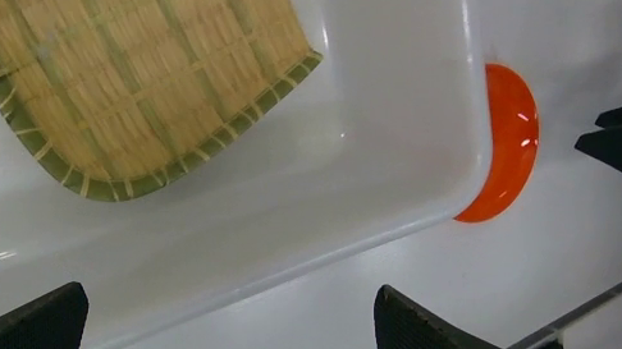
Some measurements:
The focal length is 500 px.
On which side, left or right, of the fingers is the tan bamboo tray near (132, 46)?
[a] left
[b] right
a
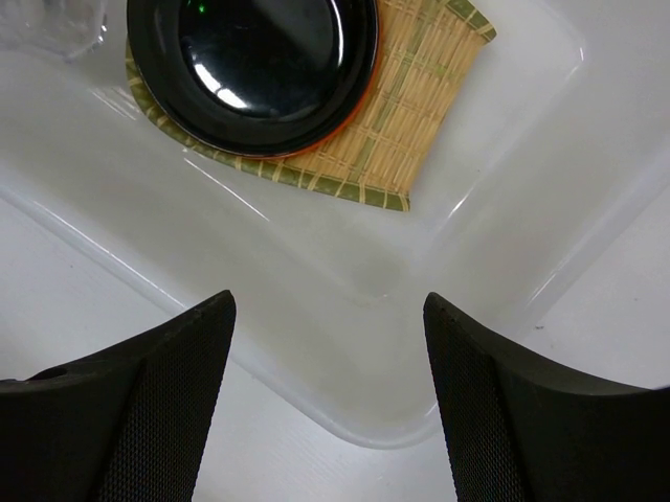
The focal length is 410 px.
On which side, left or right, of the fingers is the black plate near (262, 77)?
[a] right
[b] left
b
